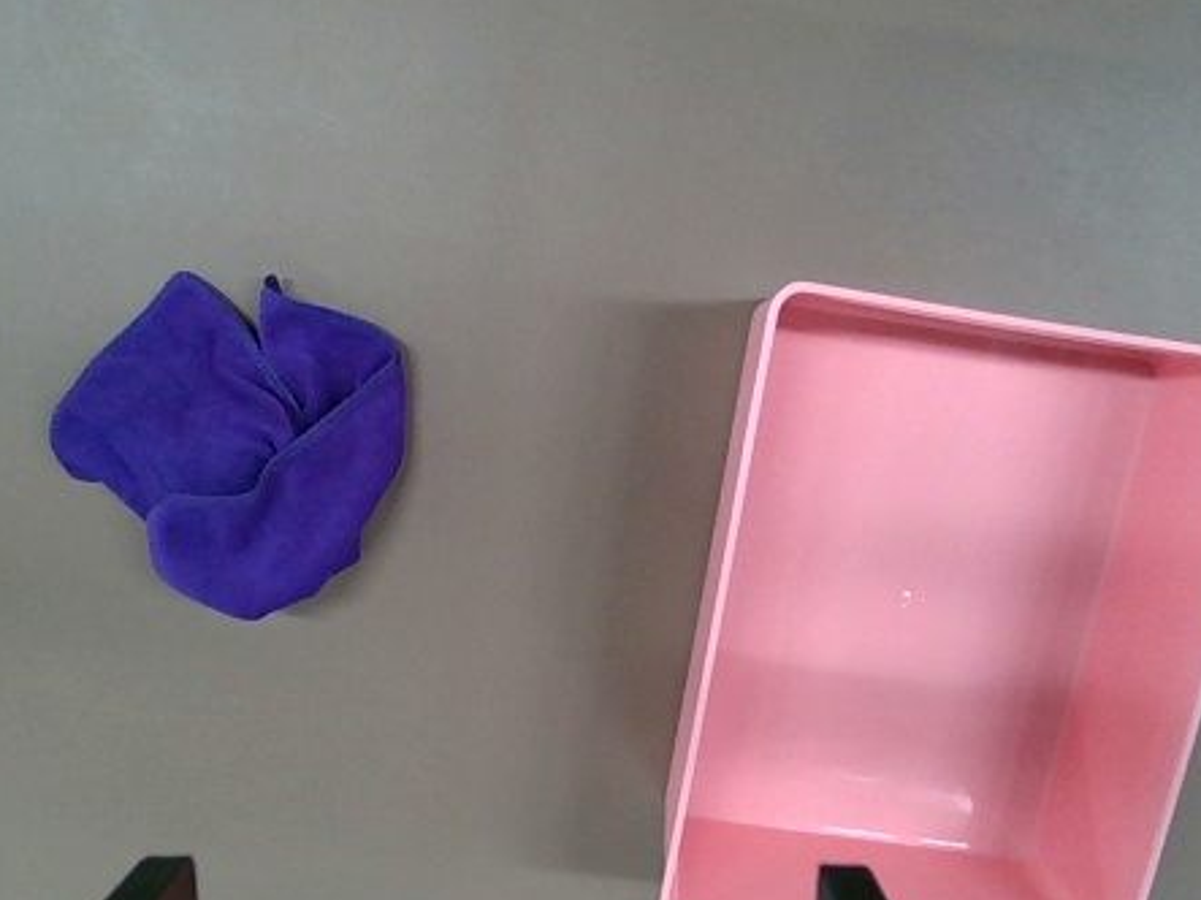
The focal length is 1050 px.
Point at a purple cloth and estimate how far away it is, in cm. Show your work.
Pixel: (242, 443)
Endpoints: (134, 319), (362, 540)
Span in pixels = sqrt((362 - 134)**2 + (540 - 319)**2) = 318 px
Actual span ~ 16.6 cm
Distance = focal length * actual span / span in pixels = 1050 * 16.6 / 318 = 54.8 cm
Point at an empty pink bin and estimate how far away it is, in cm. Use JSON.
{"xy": [700, 665], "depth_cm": 51.3}
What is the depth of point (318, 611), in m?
0.594
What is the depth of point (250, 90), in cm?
53.3
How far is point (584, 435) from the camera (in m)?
0.573
